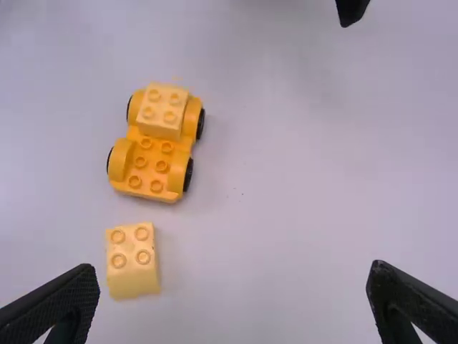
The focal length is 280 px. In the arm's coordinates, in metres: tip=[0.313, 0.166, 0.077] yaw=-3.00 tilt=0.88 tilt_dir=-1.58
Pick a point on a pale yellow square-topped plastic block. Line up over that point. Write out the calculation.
Pale yellow square-topped plastic block: pixel (132, 274)
Spot straight below the gripper: (204, 289)
Offset right in the image ≈ -0.048 m
Offset up in the image ≈ 0.008 m
Image right, in the arm's axes = (cos(yaw), sin(yaw)) = (cos(-3.00), sin(-3.00)) = (-0.990, -0.141)
Image up, in the arm's axes = (-sin(yaw), cos(yaw)) = (0.141, -0.990)
Move = offset right × image right + offset up × image up = -0.048 × (-0.990, -0.141) + 0.008 × (0.141, -0.990) = (0.049, -0.001) m
New position = tip + move = (0.313, 0.166) + (0.049, -0.001) = (0.362, 0.165) m
Distance to move = √(0.049² + (-0.001)²) = 0.049 m
Lined up before the move (within 0.02 m)? 0.049 ≥ 0.02, so no
